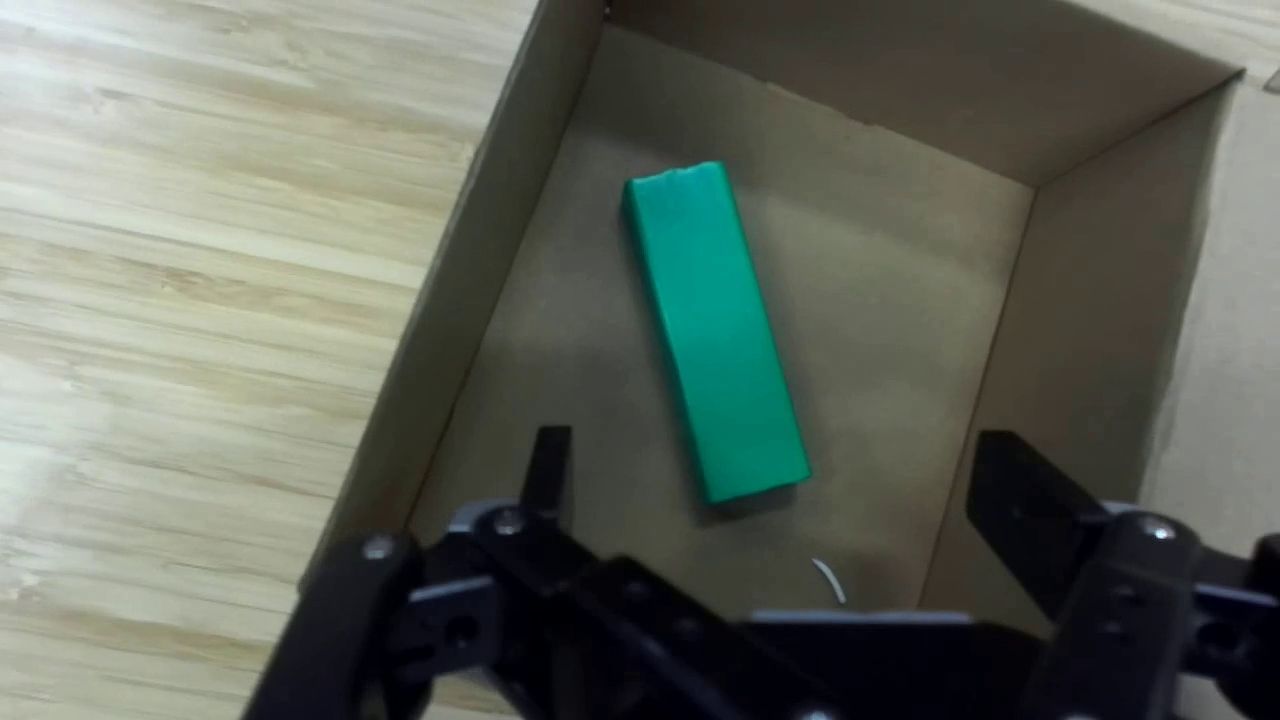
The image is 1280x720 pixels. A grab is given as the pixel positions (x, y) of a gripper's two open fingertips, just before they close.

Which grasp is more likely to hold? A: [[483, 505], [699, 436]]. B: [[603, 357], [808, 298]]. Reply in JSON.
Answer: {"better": "B", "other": "finger_hits_object"}

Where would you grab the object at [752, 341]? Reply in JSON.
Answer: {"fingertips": [[621, 357], [795, 315]]}

